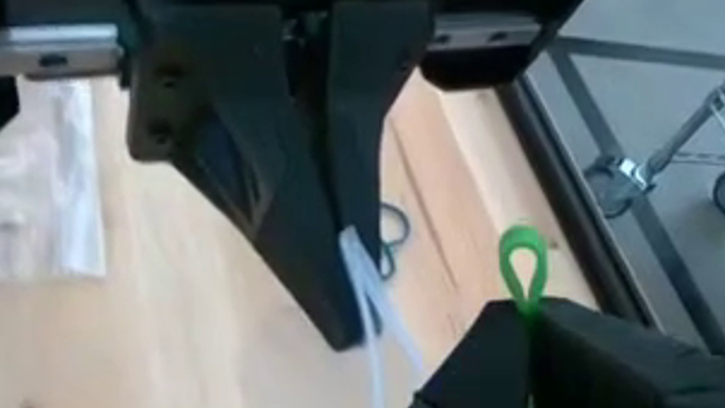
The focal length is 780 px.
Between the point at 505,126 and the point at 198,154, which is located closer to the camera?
the point at 198,154

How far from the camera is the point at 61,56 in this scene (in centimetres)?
18.3

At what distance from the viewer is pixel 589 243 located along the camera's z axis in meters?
0.496

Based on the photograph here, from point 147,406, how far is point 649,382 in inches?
12.70

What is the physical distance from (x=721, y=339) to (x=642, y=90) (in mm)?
756

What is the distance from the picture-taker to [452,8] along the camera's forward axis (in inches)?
8.46

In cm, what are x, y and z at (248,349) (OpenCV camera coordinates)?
(-5.4, 7.1, 38.8)

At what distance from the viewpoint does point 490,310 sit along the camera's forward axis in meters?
0.099

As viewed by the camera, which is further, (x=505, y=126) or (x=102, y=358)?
(x=505, y=126)

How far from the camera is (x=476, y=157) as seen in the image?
52.8 centimetres

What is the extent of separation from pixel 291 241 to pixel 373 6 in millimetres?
59

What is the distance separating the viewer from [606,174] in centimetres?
157.1

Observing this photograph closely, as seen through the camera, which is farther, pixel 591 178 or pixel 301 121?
pixel 591 178

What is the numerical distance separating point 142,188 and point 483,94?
0.263 meters

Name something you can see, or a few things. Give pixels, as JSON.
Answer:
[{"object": "light green rubber band", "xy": [531, 289]}]

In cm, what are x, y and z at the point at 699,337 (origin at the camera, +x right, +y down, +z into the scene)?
(67.9, 26.9, 150.6)

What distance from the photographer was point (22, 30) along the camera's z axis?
17.7 cm

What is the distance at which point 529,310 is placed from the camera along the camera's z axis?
0.098m
